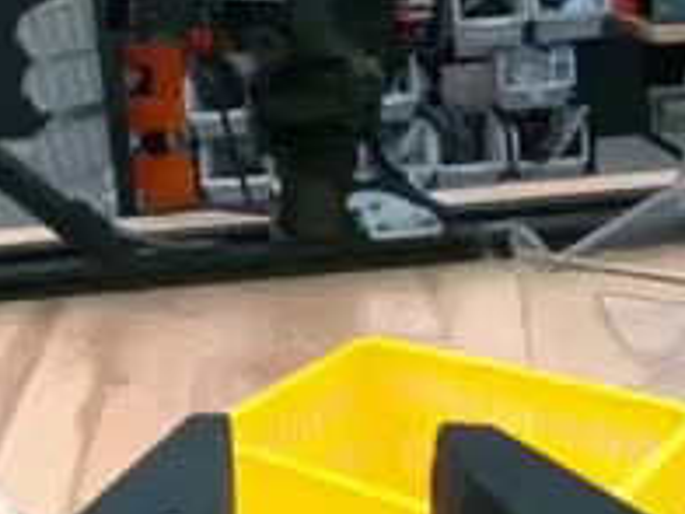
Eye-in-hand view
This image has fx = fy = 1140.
Guess how far the point at (672, 225) is from the lens.
Answer:
Its depth is about 75.0 centimetres.
Please give distance of the point at (298, 33) from the point at (665, 491).
Answer:
Just about 27.8 centimetres.
dist the point at (571, 298) to the point at (484, 120)?
Answer:
Around 196.7 centimetres.
Quick one: depth of the point at (120, 326)?
Answer:
Roughly 69.0 centimetres from the viewpoint.
Which is at less depth: the point at (389, 305) or the point at (665, 491)?
Answer:
The point at (665, 491) is closer.
